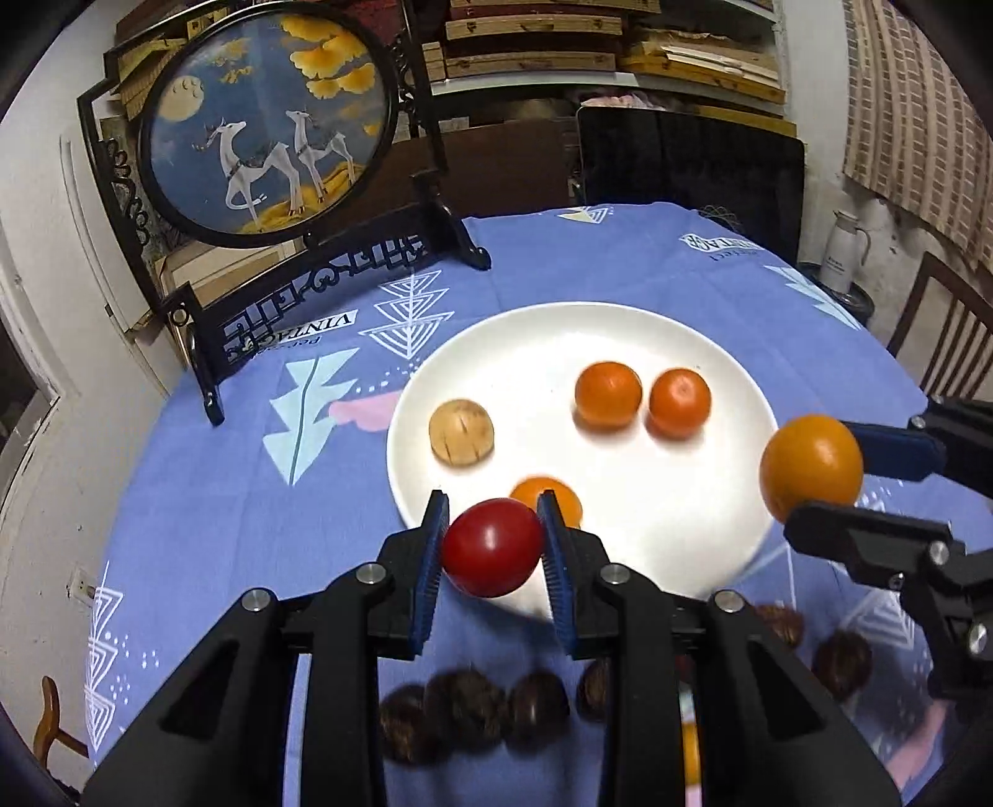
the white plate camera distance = 29.0 centimetres
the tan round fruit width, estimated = 4.0 centimetres
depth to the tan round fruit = 22.6 centimetres
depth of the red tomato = 9.3 centimetres
